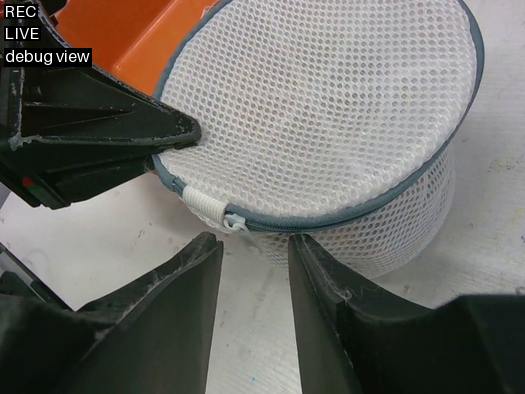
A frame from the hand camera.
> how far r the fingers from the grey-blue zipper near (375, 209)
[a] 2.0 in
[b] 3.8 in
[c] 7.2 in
[a] 2.0 in
